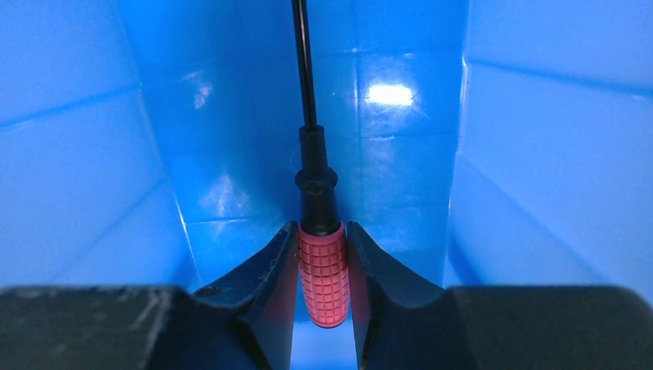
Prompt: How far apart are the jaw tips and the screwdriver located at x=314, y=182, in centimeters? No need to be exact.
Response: 3

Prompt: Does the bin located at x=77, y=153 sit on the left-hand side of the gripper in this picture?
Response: Yes

